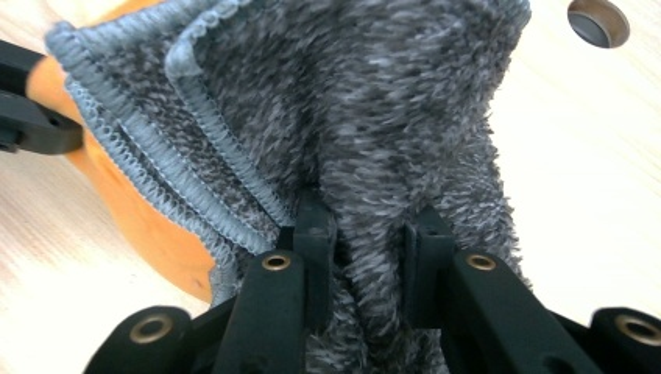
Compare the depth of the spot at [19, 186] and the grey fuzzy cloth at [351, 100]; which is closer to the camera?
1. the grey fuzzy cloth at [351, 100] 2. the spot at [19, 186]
1
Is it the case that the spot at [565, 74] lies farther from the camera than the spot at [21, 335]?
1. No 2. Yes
2
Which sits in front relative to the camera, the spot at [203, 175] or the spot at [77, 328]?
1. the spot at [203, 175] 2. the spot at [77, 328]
1
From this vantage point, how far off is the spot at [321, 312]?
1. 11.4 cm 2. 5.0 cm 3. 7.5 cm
3
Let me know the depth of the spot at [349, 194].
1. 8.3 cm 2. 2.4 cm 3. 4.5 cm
1
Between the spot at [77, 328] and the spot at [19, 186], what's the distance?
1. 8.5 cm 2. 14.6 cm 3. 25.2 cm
1
